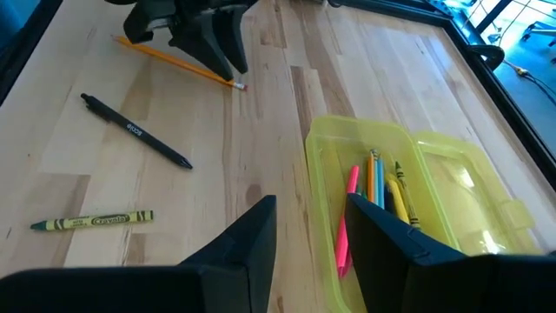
Prompt: Find the gripper displacement, left-right and up-down in the camera view, that aligns it with the green crayon at (92, 221). (Unit: inches) Answer in a sentence.
Response: Slide 6.9 inches left and 3.1 inches down.

Prompt: How far in the gripper's pointing direction does the black pen at (135, 130) lie beyond the fingertips? (Unit: inches) Answer in a sentence.
Response: It's 7.5 inches.

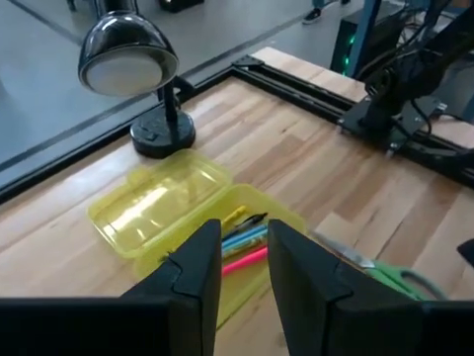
Prompt: How far in the gripper's pointing direction does the box at (165, 207) lie beyond the fingertips? (Unit: inches) Answer in a sentence.
Response: It's 15.2 inches.

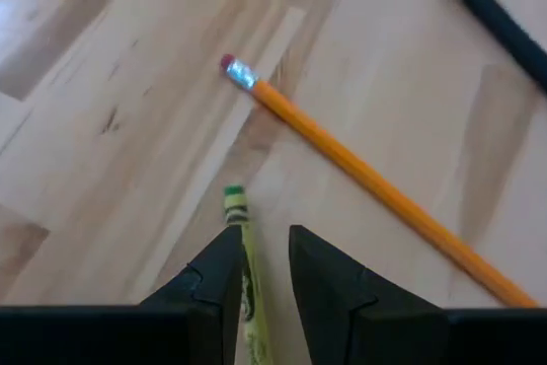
Prompt: How far in the gripper's pointing direction does the green crayon at (237, 206) lie beyond the fingertips? (Unit: inches) Answer in a sentence.
Response: It's 1.1 inches.

